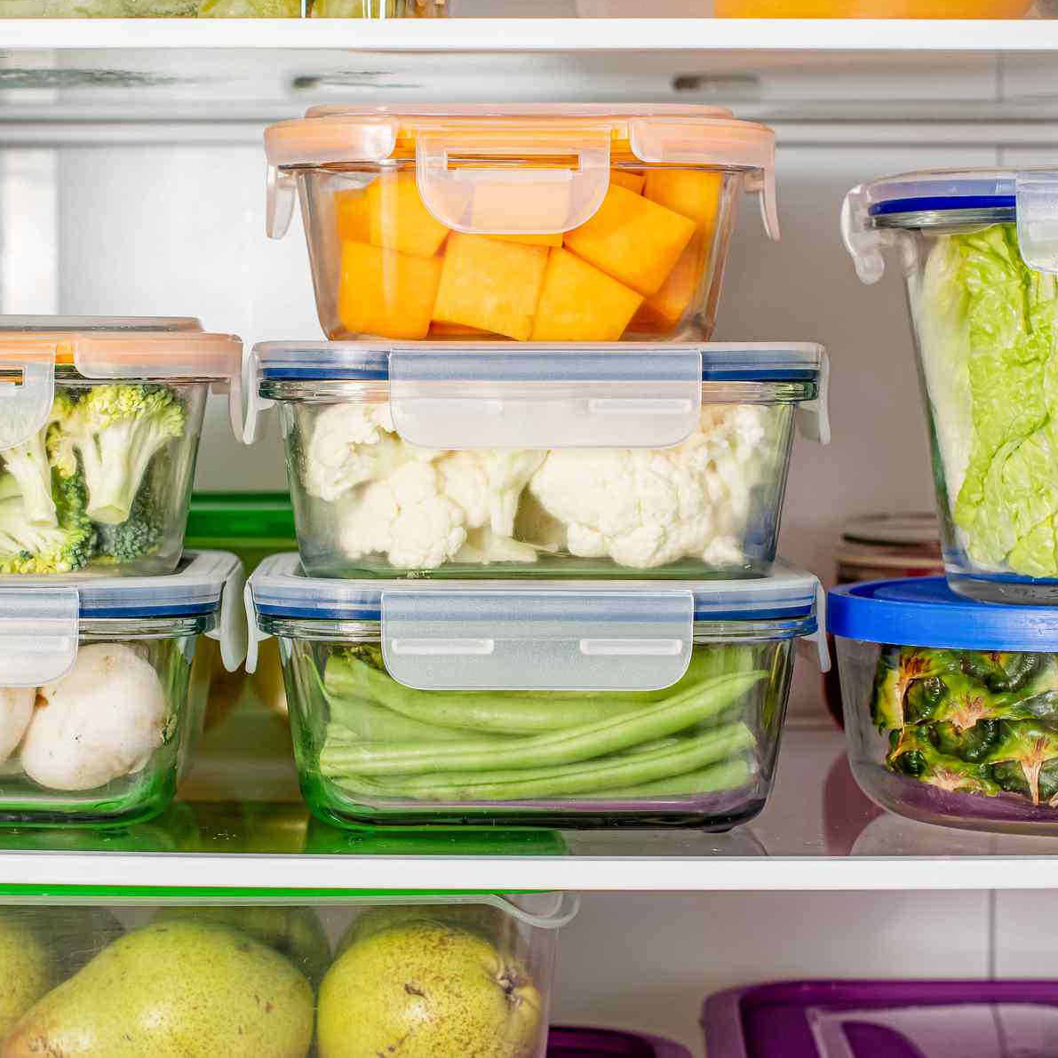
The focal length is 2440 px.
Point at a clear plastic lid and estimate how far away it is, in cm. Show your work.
Location: (536, 623)
Endpoints: (254, 617), (819, 628)
Apparent size = √((819 - 254)² + (628 - 617)²) = 565 px
Actual size ≈ 16.4 cm
Distance = focal length × actual size / apparent size = 2440 × 16.4 / 565 = 70.8 cm
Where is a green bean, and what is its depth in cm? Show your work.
Location: (549, 743)
Endpoints: (325, 772), (762, 676)
Apparent size = √((762 - 325)² + (772 - 676)²) = 447 px
Actual size ≈ 13.2 cm
Distance = focal length × actual size / apparent size = 2440 × 13.2 / 447 = 72.1 cm
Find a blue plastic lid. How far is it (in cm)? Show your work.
Location: (542, 363)
Endpoints: (254, 358), (819, 363)
Apparent size = √((819 - 254)² + (363 - 358)²) = 565 px
Actual size ≈ 16.4 cm
Distance = focal length × actual size / apparent size = 2440 × 16.4 / 565 = 70.8 cm
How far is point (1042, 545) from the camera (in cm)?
71.8
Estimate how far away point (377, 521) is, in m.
0.721
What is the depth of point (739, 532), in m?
0.732
